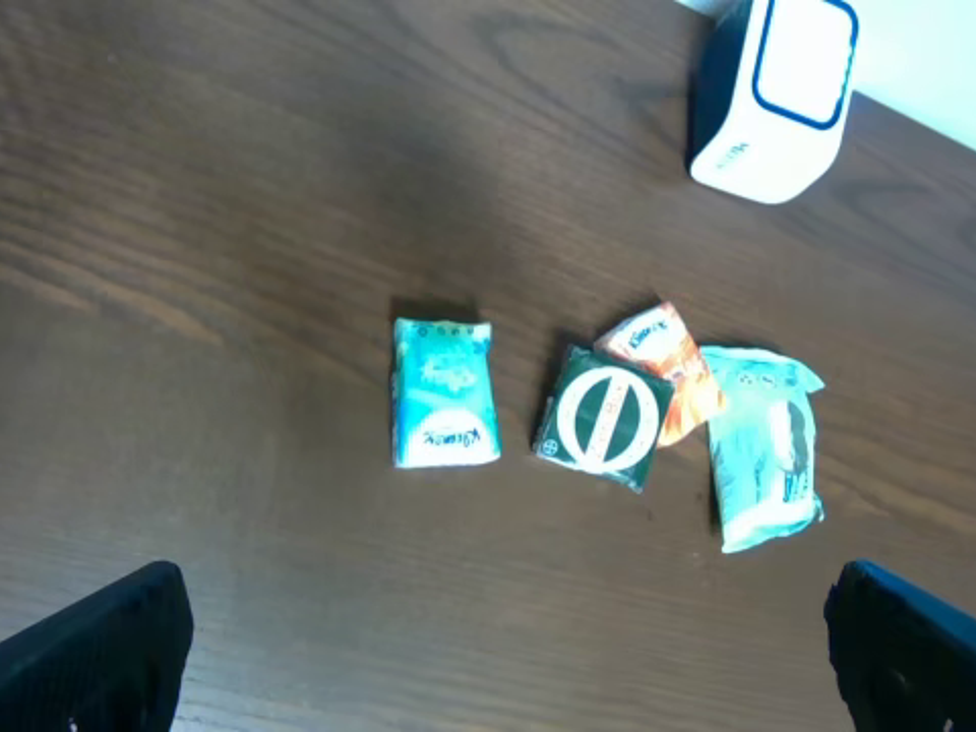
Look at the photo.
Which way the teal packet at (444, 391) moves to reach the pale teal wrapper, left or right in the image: right.
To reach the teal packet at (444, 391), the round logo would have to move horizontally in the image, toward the left.
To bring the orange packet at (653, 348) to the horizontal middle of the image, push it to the left.
